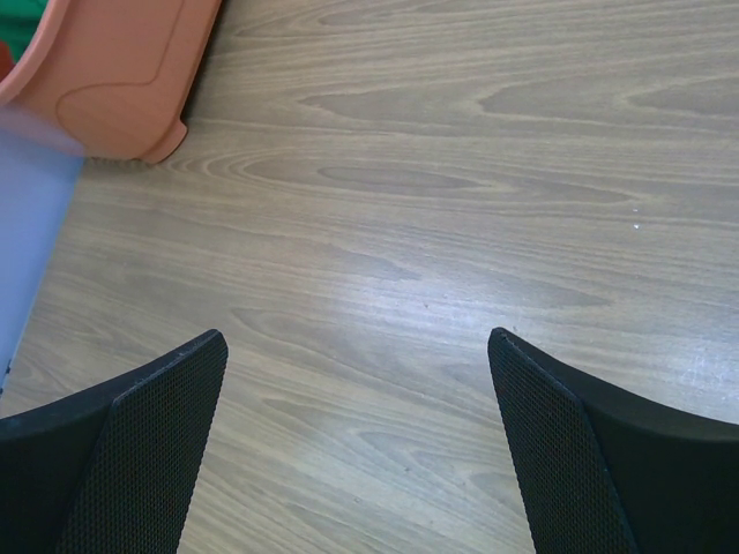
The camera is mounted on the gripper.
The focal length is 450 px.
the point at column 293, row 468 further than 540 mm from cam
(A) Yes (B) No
B
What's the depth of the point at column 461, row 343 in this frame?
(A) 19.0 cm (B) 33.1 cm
B
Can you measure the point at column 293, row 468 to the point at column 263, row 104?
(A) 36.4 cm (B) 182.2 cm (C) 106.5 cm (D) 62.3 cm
A
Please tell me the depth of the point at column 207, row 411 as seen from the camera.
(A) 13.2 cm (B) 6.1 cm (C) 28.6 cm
A
